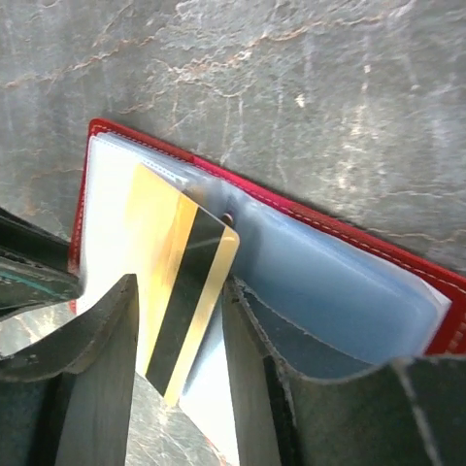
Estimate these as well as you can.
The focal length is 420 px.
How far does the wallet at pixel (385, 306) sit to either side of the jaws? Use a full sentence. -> The left/right displacement of the wallet at pixel (385, 306) relative to the tool tip is 0.056 meters to the right.
